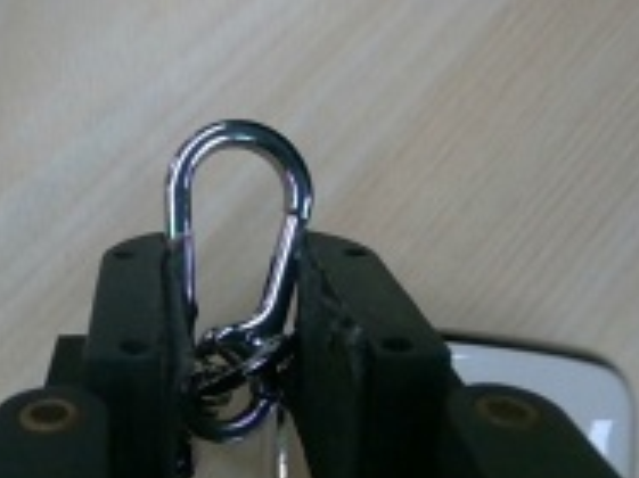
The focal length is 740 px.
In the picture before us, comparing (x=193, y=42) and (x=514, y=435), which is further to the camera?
(x=193, y=42)

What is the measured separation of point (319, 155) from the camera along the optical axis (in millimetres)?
152

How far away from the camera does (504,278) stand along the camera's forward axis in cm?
15.8

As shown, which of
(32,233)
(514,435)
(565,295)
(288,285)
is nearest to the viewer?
(514,435)

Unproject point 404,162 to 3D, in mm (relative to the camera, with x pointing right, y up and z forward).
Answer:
(16, 16, 156)

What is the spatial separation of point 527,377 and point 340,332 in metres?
0.074

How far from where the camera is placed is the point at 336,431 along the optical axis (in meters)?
0.084

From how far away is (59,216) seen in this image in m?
0.139

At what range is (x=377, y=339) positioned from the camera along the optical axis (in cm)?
7.8

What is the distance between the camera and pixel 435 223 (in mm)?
156

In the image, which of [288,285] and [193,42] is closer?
[288,285]

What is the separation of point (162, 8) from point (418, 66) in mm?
54

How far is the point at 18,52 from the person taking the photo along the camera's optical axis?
14.1cm

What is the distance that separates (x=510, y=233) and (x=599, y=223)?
0.019 meters

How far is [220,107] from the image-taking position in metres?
0.149

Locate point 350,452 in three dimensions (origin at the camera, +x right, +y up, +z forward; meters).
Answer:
(0.003, -0.022, 0.080)

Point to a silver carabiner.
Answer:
(237, 233)

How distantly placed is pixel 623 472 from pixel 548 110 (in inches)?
2.88
